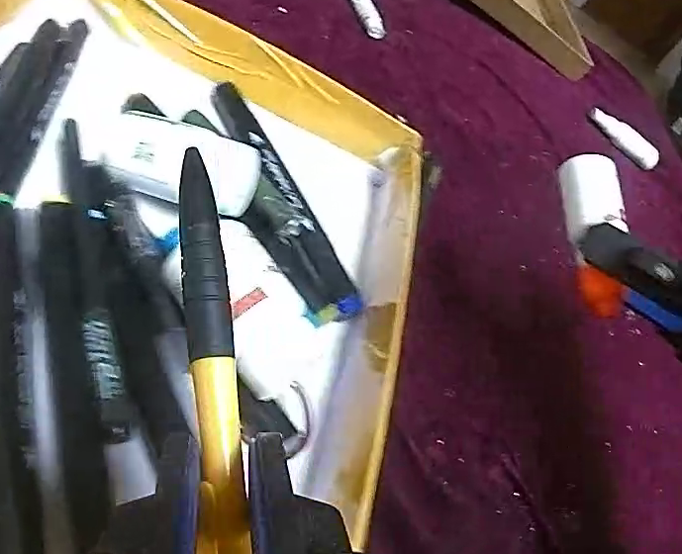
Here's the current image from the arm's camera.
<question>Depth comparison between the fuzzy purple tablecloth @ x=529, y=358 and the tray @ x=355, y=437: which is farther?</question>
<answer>The fuzzy purple tablecloth</answer>
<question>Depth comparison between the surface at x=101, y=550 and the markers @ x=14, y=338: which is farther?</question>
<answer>The markers @ x=14, y=338</answer>
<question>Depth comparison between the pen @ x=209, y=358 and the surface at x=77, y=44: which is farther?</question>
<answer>The surface at x=77, y=44</answer>
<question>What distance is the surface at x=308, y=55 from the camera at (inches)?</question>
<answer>16.3 in</answer>
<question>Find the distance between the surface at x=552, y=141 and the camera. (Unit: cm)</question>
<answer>55.9 cm</answer>
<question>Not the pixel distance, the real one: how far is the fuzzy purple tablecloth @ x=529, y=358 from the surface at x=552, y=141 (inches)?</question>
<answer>11.4 in</answer>
